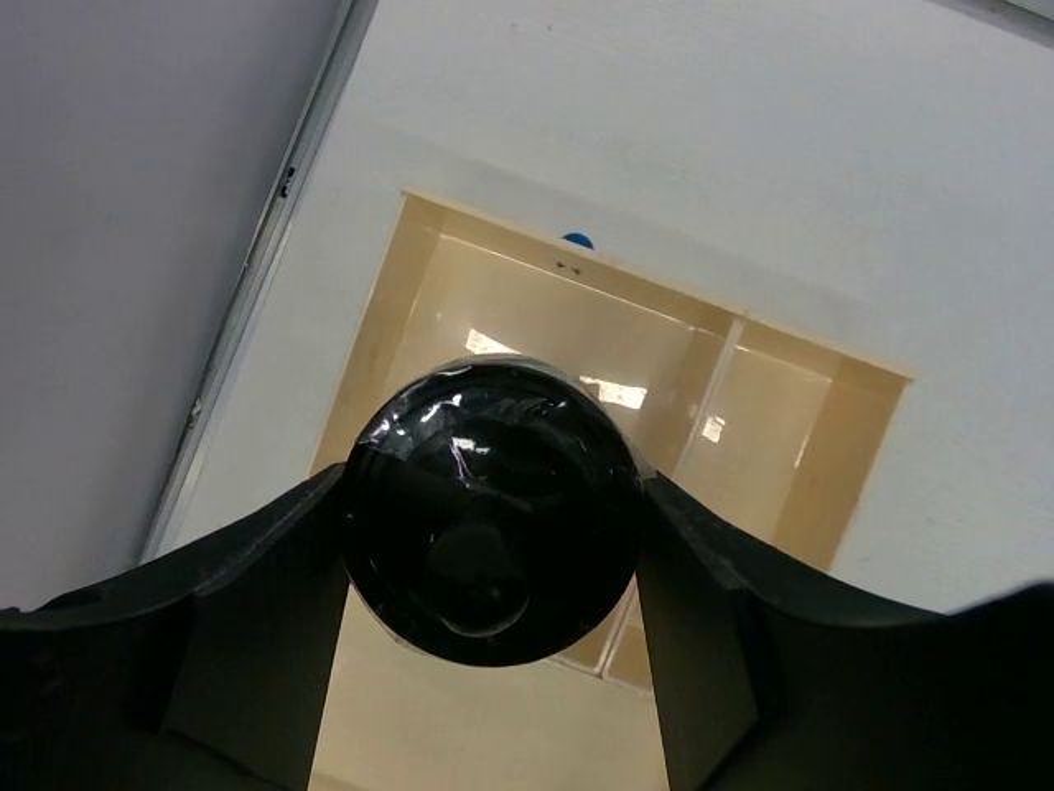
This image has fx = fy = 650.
To grasp the black-capped jar, the gripper must open about 0.06 meters.
When the black-capped jar and the pale wooden tray are compared by distance to the camera, the closer is the black-capped jar.
The distance from the black-capped jar at column 489, row 513 to the pale wooden tray at column 844, row 478 is 0.22 meters.
